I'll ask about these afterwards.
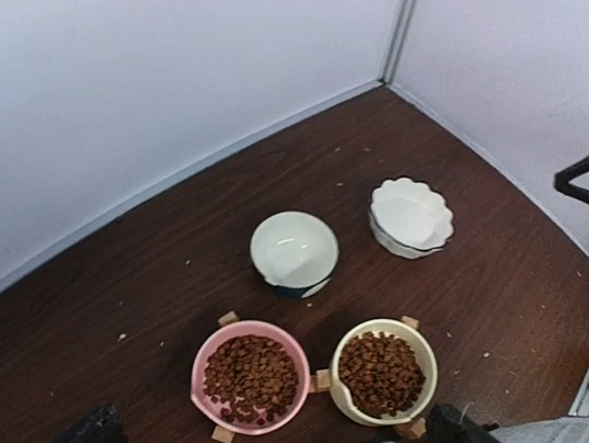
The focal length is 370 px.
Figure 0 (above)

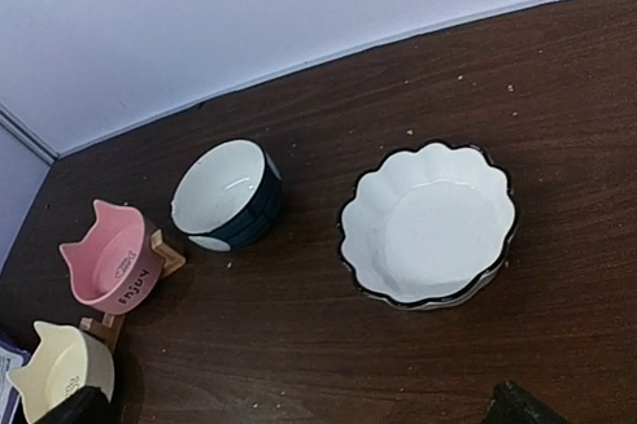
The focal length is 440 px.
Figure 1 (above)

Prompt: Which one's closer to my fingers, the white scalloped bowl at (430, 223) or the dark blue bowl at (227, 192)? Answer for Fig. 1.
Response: The white scalloped bowl.

